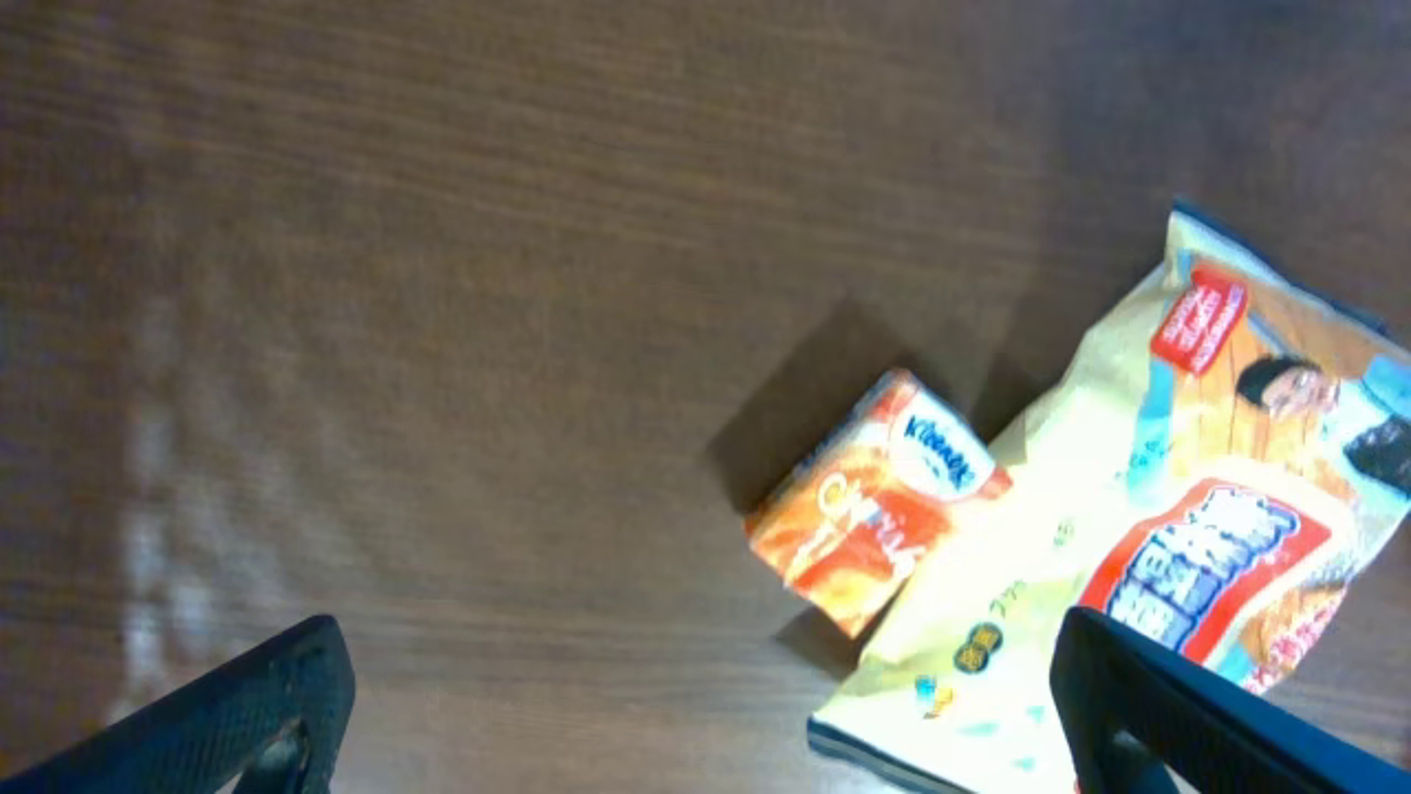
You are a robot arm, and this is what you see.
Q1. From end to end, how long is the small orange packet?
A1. I'd put the small orange packet at 7.6 cm.

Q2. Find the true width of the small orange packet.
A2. Something like 4.8 cm.

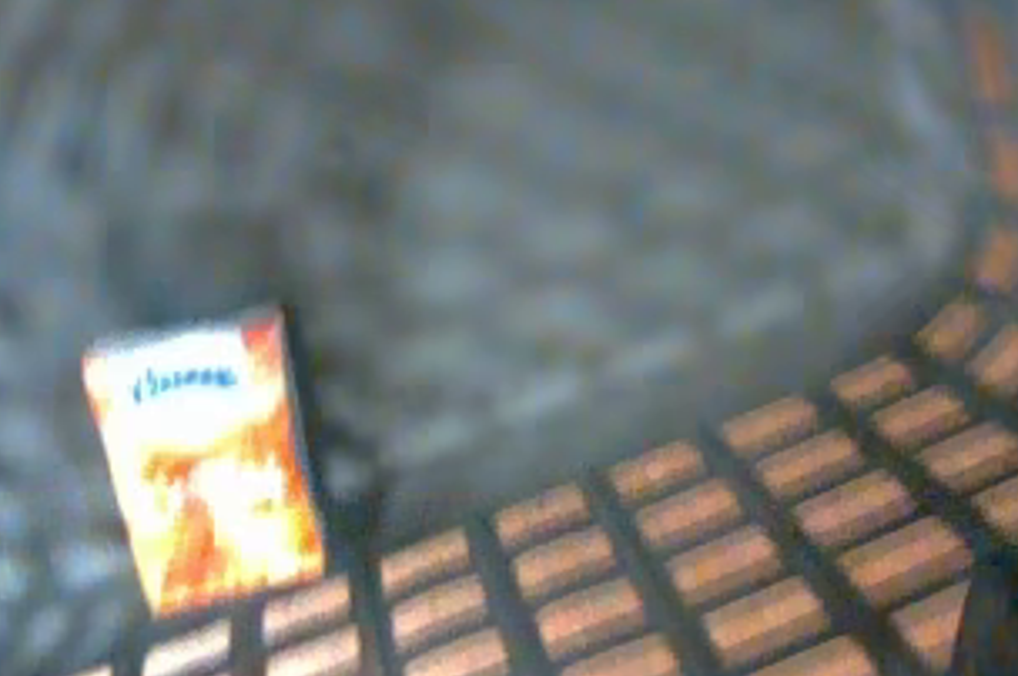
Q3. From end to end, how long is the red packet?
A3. I'd put the red packet at 7.7 cm.

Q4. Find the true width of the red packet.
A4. Something like 5.0 cm.

